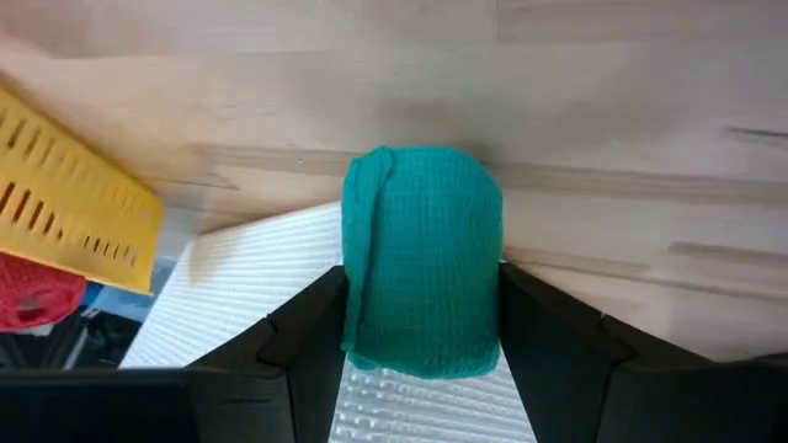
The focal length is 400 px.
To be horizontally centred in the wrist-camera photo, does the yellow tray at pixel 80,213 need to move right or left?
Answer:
Right.
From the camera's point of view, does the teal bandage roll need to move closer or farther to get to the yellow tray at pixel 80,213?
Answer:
Farther.
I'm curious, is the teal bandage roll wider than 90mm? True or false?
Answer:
False.
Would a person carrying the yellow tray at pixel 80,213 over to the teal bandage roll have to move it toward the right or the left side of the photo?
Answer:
Right.
